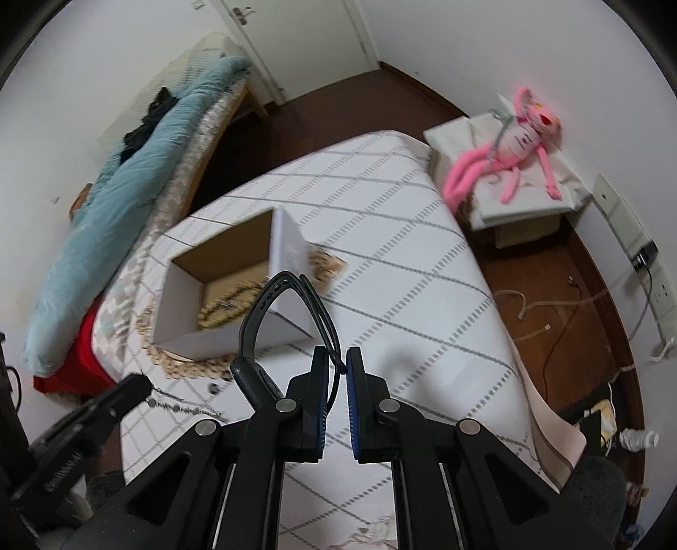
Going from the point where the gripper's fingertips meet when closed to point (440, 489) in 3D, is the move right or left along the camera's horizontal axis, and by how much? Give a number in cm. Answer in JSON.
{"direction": "right", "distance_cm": 2.2}

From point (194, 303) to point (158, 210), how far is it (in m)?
0.470

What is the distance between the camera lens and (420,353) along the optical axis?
209 millimetres

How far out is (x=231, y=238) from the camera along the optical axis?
11.11 inches

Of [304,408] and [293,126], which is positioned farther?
[293,126]

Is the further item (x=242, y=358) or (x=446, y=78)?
(x=446, y=78)

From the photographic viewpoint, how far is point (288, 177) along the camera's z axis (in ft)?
1.296

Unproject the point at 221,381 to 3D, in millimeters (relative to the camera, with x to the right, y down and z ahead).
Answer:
(-134, 109, 267)

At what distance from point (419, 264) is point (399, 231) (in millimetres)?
48

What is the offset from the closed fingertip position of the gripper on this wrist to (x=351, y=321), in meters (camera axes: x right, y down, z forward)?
(0.013, -0.004, 0.117)

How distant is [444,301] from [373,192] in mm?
169

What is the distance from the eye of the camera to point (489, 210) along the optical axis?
50.5 centimetres

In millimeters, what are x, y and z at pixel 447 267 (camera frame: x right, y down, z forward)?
(105, -19, 234)

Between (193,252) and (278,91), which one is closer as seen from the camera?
(193,252)

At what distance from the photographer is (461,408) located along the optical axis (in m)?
0.175

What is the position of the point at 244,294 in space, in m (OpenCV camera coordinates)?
(-0.114, 0.009, 0.310)

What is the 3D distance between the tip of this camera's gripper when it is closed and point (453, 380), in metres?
0.118

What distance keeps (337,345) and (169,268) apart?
0.281 m

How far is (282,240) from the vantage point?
233 mm

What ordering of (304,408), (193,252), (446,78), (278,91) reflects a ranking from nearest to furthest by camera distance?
(304,408) < (193,252) < (446,78) < (278,91)

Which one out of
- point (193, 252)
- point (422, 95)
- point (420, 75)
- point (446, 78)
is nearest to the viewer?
point (193, 252)

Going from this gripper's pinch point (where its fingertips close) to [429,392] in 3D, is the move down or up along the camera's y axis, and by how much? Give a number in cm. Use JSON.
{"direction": "down", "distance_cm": 4.9}

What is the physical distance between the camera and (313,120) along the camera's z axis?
1.427m

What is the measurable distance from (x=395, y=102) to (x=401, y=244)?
1.474 meters

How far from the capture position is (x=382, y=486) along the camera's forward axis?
0.547ft

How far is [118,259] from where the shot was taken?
472 mm

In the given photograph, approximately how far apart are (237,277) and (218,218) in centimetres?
16.5
